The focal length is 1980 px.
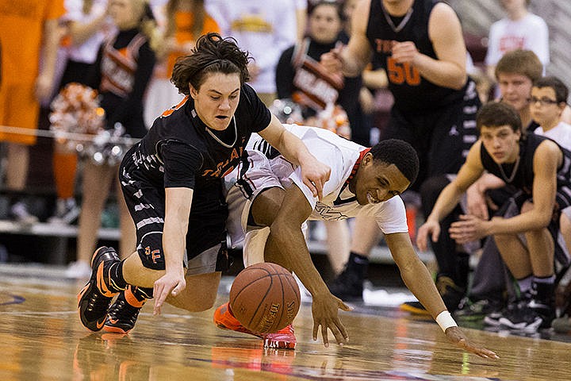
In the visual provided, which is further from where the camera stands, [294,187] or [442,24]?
[442,24]

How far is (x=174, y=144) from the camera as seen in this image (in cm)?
764

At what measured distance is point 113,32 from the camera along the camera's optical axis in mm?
16734

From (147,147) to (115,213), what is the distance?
1042 centimetres

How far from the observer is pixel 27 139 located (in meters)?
16.6

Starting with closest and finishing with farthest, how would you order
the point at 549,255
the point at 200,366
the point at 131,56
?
1. the point at 200,366
2. the point at 549,255
3. the point at 131,56

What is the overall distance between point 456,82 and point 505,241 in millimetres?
1180

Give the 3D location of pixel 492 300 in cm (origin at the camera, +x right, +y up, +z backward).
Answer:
(135, -72, -1298)

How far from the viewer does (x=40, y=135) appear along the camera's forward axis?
54.2 ft

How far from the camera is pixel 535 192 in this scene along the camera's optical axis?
11430 millimetres

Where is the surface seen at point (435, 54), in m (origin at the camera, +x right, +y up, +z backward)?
(0.97, 0.88, -12.81)

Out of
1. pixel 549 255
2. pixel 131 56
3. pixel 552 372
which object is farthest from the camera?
pixel 131 56

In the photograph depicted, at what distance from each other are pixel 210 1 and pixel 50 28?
4.63 ft

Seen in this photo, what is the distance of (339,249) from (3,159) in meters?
3.51

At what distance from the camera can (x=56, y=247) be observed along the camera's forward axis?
60.0 feet

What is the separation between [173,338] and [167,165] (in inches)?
31.9

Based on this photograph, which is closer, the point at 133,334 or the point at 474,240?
the point at 133,334

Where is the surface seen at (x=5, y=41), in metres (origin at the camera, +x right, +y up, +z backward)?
(-2.33, 1.24, -16.47)

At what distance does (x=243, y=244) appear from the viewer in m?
9.19

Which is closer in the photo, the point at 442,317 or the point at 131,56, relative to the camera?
the point at 442,317

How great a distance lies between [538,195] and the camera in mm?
11391

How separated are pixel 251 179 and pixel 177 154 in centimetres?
140

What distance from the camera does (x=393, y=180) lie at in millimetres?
7680
